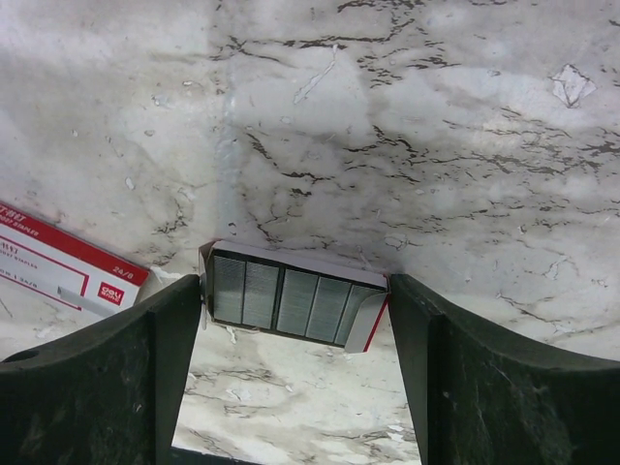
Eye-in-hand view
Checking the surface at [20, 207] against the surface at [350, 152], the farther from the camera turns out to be the surface at [20, 207].
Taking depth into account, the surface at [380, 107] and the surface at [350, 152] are 0.017 meters apart.
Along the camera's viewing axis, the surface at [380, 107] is 0.111 meters out.
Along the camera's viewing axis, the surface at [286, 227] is 0.141 meters out.
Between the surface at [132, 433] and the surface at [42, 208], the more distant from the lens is the surface at [42, 208].
